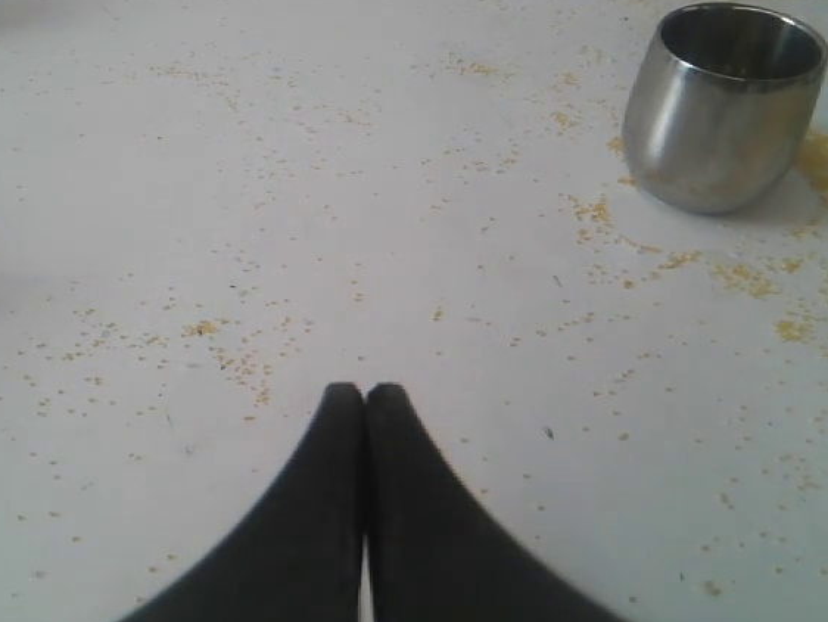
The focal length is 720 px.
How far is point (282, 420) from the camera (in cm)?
27.0
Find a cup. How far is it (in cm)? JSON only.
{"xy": [730, 80], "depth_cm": 28.9}
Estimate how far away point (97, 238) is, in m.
0.354
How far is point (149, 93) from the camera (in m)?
0.453
